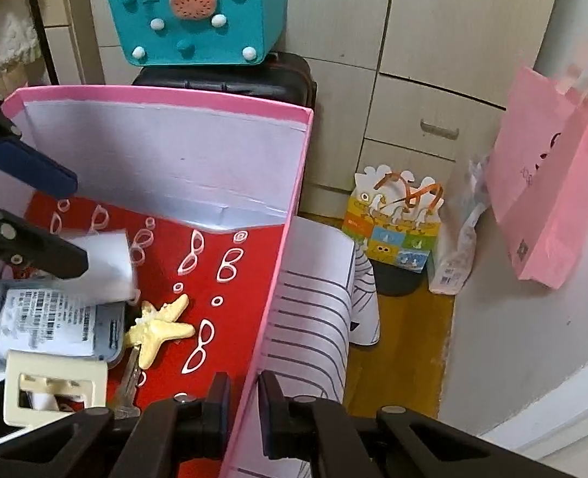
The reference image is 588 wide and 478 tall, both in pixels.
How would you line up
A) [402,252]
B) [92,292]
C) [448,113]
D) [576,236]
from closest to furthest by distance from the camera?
[92,292]
[576,236]
[448,113]
[402,252]

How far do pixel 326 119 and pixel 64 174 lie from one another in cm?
90.0

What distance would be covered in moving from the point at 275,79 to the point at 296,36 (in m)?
0.18

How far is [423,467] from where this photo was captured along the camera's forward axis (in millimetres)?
61

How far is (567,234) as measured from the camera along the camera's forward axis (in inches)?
19.34

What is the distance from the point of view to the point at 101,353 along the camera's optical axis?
0.20m

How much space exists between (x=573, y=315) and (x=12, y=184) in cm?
67.9

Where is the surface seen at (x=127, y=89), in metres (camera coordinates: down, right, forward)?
(-0.097, -0.101, 0.229)

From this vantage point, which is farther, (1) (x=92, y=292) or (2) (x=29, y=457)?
(1) (x=92, y=292)

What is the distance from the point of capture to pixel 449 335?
1.07m

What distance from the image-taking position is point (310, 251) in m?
0.31

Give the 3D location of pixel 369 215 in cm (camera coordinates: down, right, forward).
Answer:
(-6.3, 19.9, 105.4)

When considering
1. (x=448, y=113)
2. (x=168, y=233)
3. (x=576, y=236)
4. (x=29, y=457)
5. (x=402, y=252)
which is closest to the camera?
(x=29, y=457)

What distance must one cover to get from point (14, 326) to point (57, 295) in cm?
3.3

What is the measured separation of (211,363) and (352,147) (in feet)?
3.11

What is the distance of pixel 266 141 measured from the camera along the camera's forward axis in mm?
243

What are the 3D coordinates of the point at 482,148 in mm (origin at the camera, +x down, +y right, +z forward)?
(-249, 501, 972)

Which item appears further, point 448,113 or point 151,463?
point 448,113

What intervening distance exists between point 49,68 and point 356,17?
69.6 cm

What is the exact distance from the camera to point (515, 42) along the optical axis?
0.75 m

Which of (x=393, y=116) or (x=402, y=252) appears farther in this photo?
(x=402, y=252)

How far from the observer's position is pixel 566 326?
49.3 centimetres

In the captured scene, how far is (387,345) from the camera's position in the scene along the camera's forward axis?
1.05 m
